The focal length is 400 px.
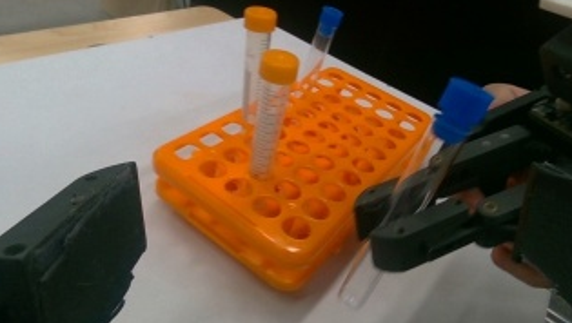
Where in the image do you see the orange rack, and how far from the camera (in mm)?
(304, 189), 257 mm

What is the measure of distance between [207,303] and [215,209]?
57 mm

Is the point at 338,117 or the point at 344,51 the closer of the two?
the point at 338,117

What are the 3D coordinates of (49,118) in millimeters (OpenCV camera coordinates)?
(-198, -36, 331)

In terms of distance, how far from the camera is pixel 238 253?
24.4 cm

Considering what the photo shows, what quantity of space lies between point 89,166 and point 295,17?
115.5 cm

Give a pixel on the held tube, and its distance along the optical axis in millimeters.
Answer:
(411, 198), 153 millimeters

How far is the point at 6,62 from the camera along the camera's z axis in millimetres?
418

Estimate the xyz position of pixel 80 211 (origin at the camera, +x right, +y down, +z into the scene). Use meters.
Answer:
(-0.037, 0.009, 0.071)

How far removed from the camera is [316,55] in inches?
13.08

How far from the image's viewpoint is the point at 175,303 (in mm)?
229

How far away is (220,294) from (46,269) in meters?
0.189

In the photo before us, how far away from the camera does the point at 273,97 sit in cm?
21.5

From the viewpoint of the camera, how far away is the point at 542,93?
0.196 metres

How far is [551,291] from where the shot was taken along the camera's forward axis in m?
0.299

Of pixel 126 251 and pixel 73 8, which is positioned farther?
pixel 73 8

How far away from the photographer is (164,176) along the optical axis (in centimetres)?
25.2

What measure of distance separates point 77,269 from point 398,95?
1.524 ft

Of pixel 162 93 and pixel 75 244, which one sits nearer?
pixel 75 244
